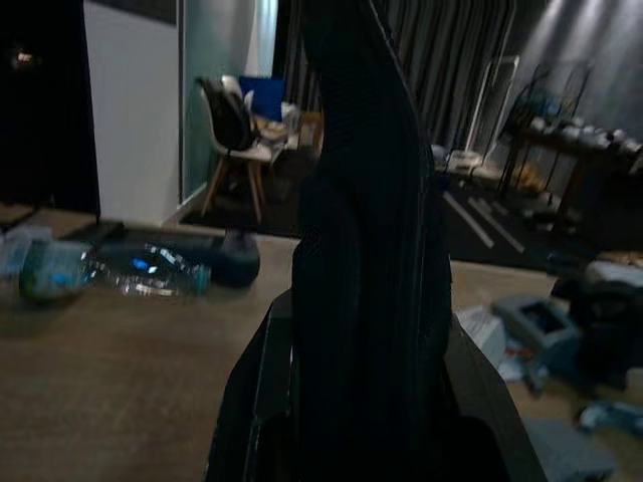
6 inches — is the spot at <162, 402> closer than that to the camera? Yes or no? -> no
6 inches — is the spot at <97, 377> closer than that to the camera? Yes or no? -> no
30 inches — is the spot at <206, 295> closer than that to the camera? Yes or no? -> yes
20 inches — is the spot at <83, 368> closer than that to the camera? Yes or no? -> yes
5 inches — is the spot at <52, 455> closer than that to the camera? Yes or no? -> no
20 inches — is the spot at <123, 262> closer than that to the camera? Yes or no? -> yes
